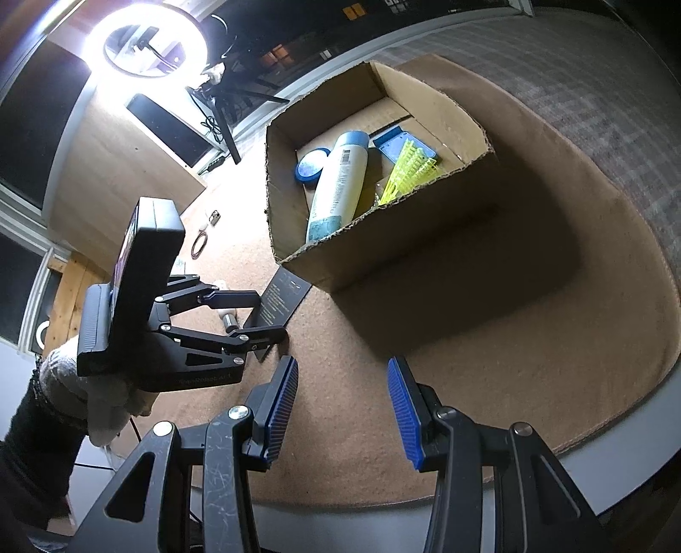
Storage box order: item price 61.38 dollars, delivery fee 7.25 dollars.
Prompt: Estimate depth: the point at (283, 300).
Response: 24.8 centimeters.

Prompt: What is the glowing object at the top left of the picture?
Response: It is a ring light.

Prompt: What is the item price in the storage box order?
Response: The item price is 61.38 dollars.

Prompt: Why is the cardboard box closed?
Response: It isn't closed; its top is open.

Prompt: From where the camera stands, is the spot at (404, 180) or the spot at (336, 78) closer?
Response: The spot at (404, 180).

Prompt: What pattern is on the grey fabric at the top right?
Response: A checked or plaid pattern.

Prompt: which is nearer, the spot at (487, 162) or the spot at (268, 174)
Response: The spot at (487, 162).

